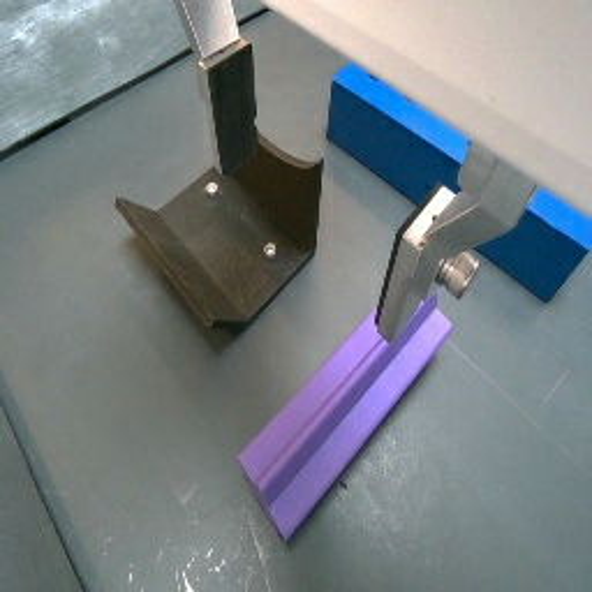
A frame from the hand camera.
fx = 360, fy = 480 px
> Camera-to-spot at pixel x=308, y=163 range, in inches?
9.8 in
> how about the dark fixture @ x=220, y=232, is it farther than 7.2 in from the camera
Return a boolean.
true
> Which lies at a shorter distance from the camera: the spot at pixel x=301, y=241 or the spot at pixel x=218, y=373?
the spot at pixel x=218, y=373
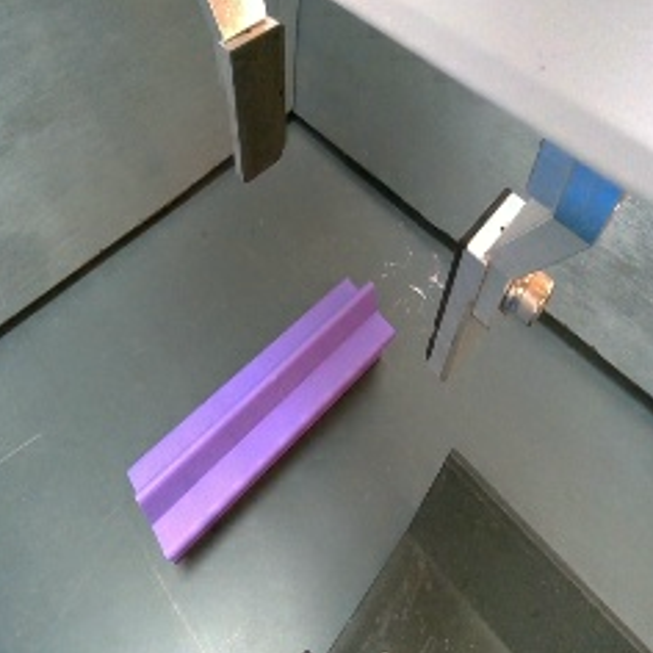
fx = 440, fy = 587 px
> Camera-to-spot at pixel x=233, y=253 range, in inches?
12.5 in
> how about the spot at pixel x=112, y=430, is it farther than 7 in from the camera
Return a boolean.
true
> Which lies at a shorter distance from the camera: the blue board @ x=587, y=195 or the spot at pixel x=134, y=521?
the blue board @ x=587, y=195
